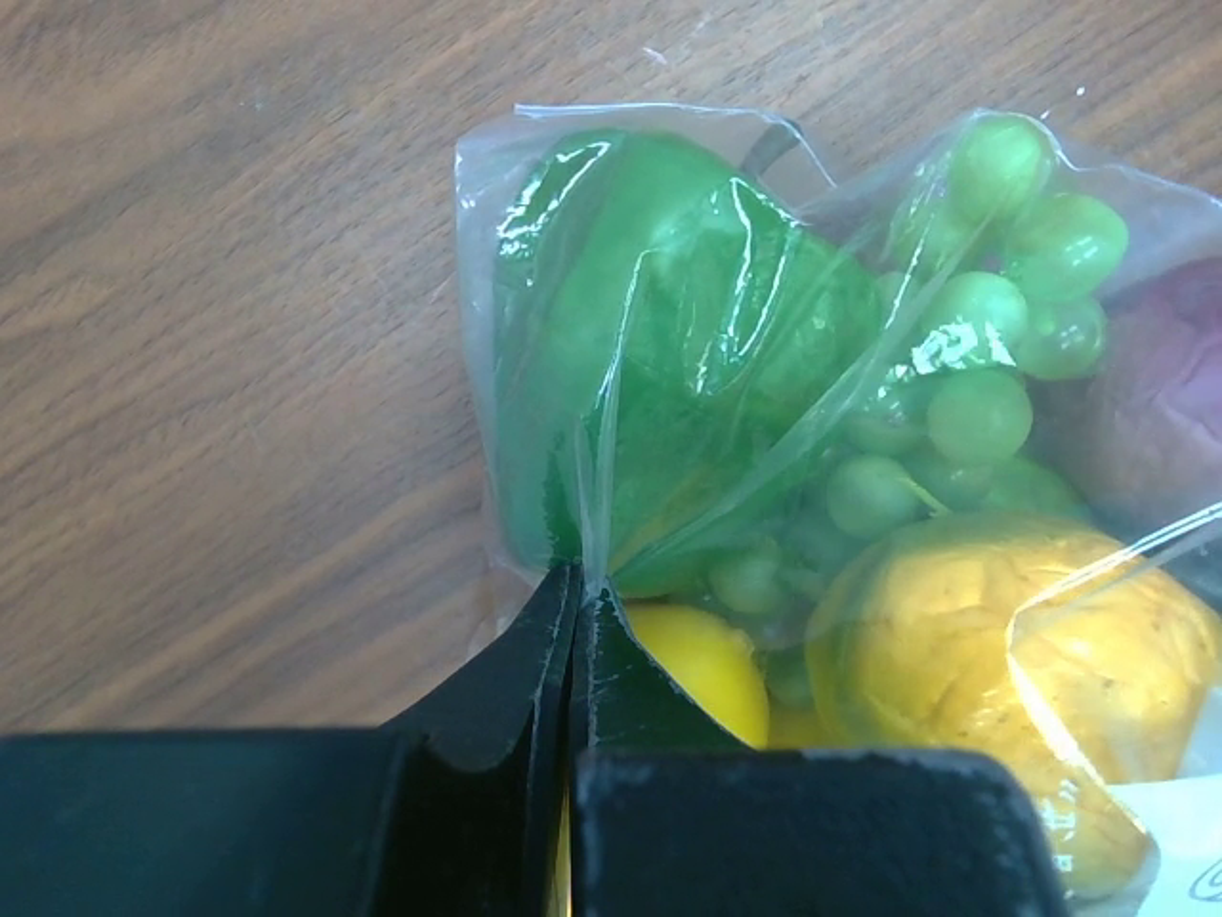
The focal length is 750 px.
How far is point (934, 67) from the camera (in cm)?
17.9
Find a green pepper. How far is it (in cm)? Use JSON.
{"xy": [676, 319], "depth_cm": 13.0}
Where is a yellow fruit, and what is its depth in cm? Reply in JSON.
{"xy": [694, 644], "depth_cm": 14.7}
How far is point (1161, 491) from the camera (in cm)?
12.9
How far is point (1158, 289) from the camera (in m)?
0.14
